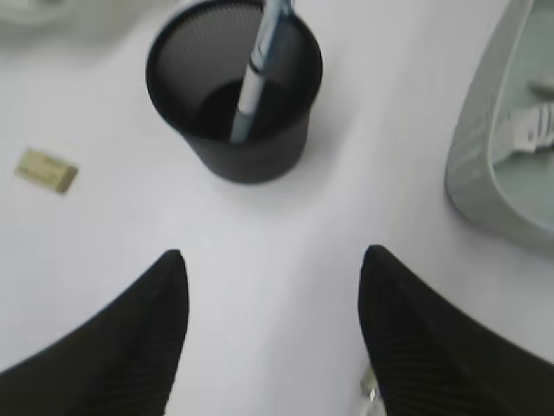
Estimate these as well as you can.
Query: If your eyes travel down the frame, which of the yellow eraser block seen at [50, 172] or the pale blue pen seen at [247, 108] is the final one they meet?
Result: the yellow eraser block
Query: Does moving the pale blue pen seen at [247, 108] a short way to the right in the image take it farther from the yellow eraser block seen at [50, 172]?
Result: yes
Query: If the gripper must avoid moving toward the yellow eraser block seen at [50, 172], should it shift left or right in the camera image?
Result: right
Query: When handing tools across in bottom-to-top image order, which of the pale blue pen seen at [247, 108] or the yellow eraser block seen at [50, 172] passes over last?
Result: the pale blue pen
